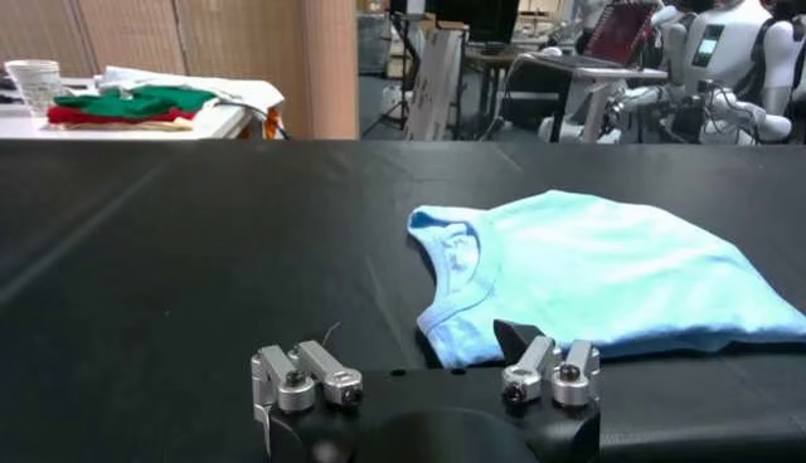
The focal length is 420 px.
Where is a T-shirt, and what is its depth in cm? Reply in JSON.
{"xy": [605, 272], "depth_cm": 34.1}
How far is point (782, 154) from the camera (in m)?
0.729
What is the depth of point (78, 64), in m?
1.763
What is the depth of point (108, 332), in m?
0.301
